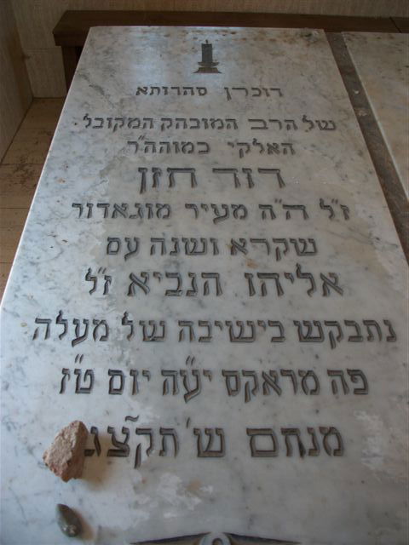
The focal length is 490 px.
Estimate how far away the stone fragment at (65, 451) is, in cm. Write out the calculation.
Endpoints: (68, 424), (67, 481)
Real span ≈ 9.5 cm
Apparent span = √((68 - 67)² + (481 - 424)²) = 57 px
Depth = focal length × real span / apparent span = 490 × 9.5 / 57 = 81.7 cm
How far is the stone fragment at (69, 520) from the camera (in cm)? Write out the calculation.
Endpoints: (65, 504), (71, 537)
Real span ≈ 5.1 cm
Apparent span = √((71 - 65)² + (537 - 504)²) = 34 px
Depth = focal length × real span / apparent span = 490 × 5.1 / 34 = 73.5 cm
